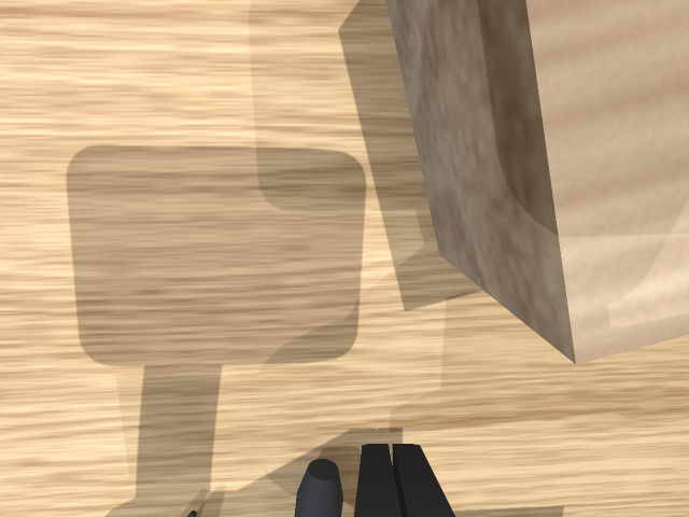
Input: Is the spot at pixel <156, 83> more distant from the camera than 50 mm? Answer yes or no.
Output: yes
Input: How far from the spot at pixel <408, 238> is the spot at pixel <156, 83>? (Unit: mm)
Output: 58
Input: Estimate the distance that separates the spot at pixel <204, 87> and the spot at pixel <303, 225>. (Unit: mm)
Output: 32
Input: Estimate depth: the spot at pixel <303, 225>. (Unit: mm)
Output: 90
Input: Does the spot at pixel <204, 87> sit beyond the 50 mm mark from the camera? Answer yes or no.
Output: yes
Input: From where this photo was taken, how far away is the spot at pixel <408, 238>? (Unit: mm)
Output: 92
